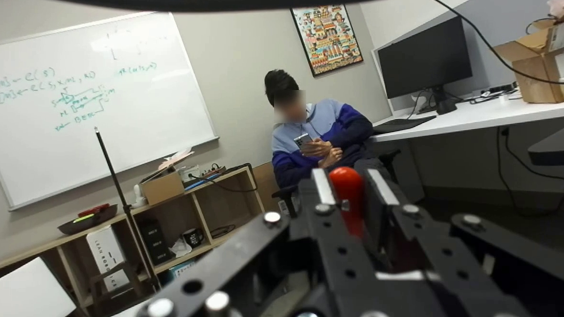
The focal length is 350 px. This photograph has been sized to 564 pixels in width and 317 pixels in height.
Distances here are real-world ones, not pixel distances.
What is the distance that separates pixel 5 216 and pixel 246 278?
2231mm

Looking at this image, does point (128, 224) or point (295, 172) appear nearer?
point (128, 224)

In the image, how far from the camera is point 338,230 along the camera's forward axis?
11.1cm

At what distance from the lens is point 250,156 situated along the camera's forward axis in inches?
89.64

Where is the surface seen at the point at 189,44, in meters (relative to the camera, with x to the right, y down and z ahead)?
(-0.577, -0.714, 2.180)

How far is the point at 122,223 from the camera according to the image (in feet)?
5.915

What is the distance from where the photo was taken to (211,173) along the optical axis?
6.559ft

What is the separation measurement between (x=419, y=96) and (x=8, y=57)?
247.1cm

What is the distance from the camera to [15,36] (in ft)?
6.069

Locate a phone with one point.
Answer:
[302,141]

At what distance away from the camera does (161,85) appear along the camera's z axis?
2094 mm

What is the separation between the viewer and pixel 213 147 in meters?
2.199

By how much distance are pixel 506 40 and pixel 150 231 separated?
210.8cm

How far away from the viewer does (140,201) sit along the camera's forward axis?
6.101 ft

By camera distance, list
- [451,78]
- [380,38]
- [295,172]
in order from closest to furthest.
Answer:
[295,172], [451,78], [380,38]

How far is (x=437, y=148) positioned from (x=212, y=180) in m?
1.676

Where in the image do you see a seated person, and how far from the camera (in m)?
[322, 118], 1.957 m

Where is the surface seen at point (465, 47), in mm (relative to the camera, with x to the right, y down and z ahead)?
(1026, -626, 1977)

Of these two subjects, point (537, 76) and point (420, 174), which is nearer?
point (537, 76)
